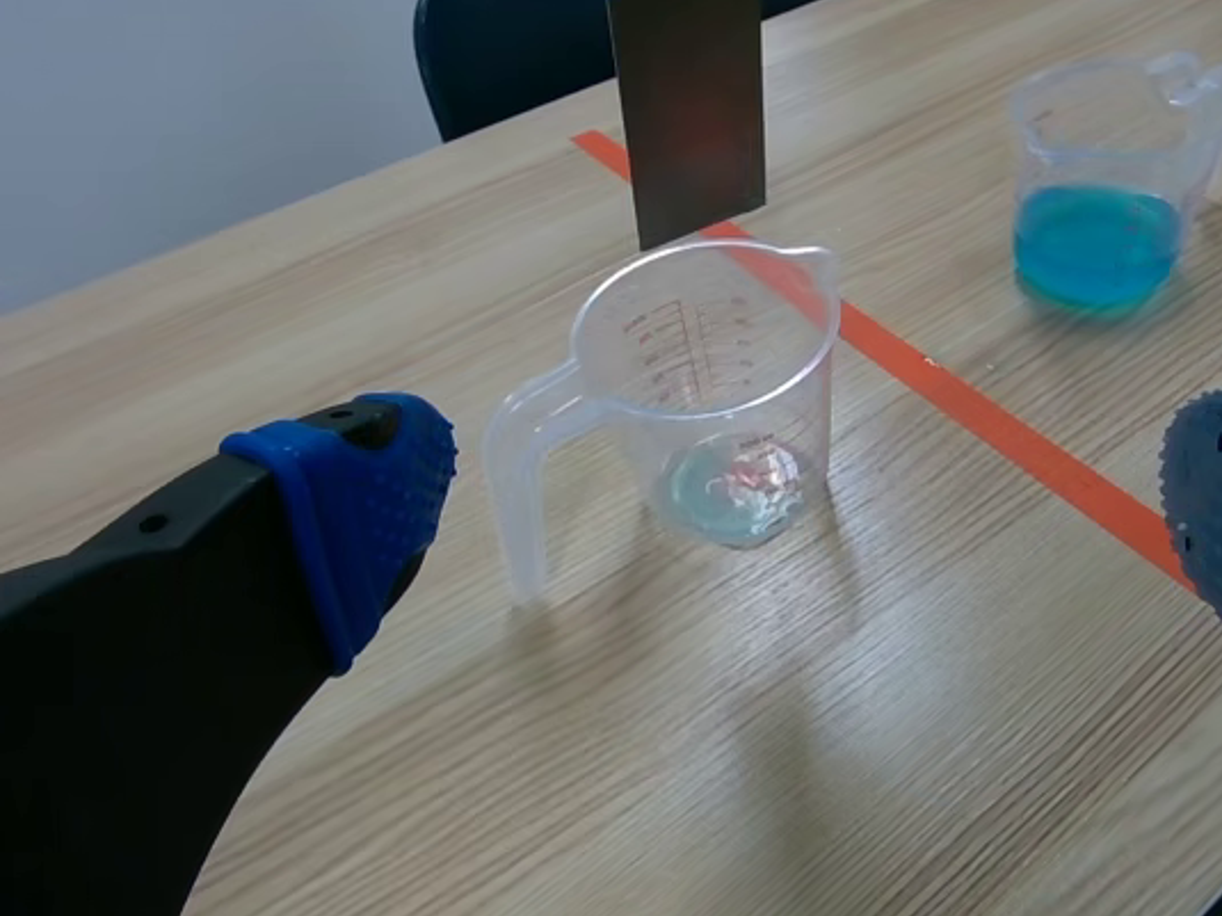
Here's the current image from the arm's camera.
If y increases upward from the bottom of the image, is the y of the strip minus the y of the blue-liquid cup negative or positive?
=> Negative
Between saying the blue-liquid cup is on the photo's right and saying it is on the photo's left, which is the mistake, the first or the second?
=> The second
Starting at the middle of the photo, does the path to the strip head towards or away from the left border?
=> Away from
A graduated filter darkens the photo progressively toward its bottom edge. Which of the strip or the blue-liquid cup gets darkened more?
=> The strip
